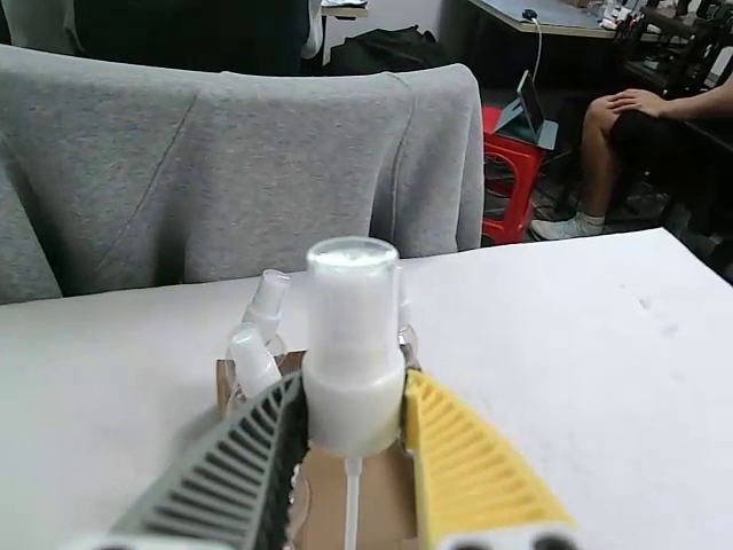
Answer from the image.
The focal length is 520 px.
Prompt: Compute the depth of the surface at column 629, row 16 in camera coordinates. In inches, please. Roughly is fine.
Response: 67 in

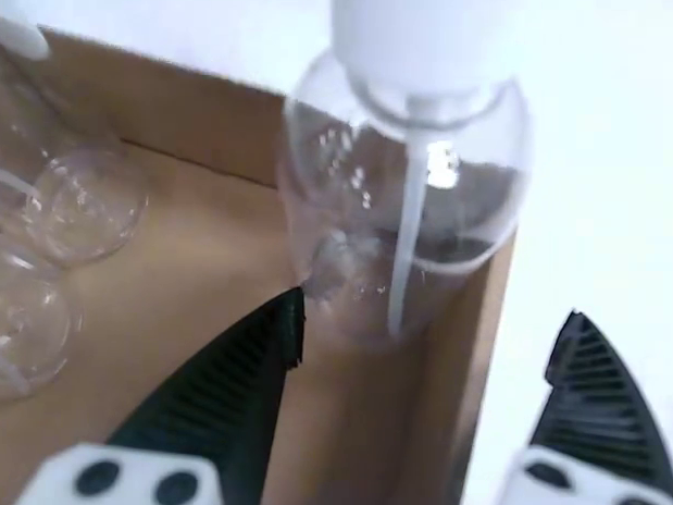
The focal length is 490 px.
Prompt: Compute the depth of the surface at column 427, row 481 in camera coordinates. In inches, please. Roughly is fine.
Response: 4 in

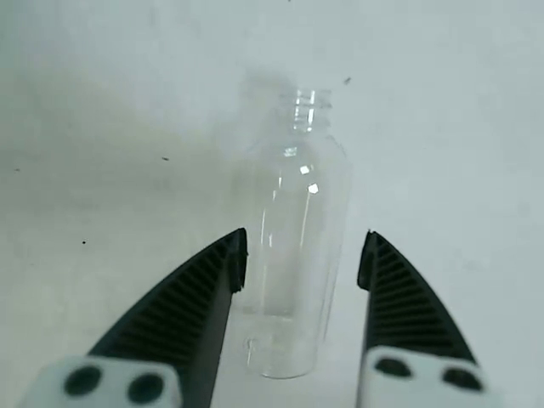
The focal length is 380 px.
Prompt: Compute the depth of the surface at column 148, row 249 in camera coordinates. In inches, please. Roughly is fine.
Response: 7 in

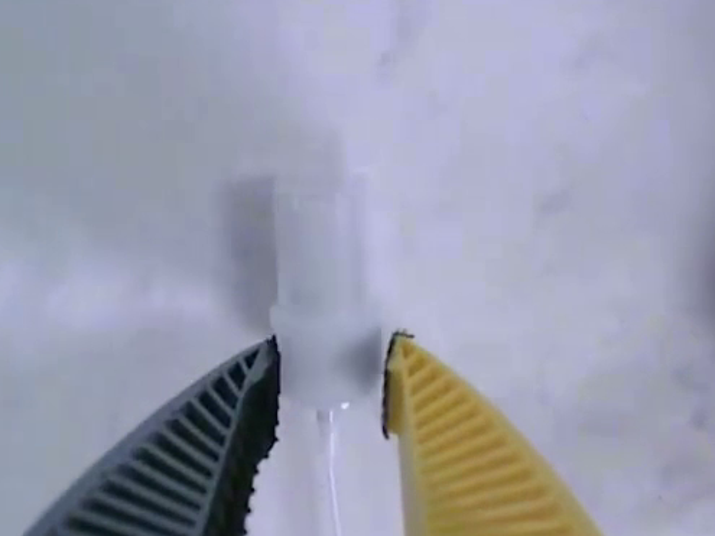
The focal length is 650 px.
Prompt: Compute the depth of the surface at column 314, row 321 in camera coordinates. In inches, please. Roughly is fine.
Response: 5 in

